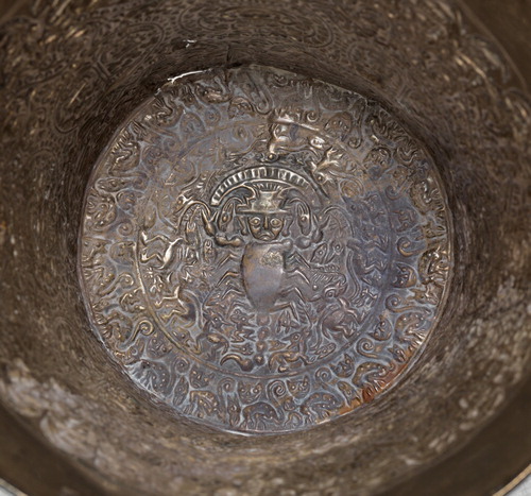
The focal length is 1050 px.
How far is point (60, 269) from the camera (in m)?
0.255
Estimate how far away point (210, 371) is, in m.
0.268
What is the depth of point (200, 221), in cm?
27.2
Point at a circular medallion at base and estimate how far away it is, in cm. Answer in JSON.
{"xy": [264, 249], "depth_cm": 27.2}
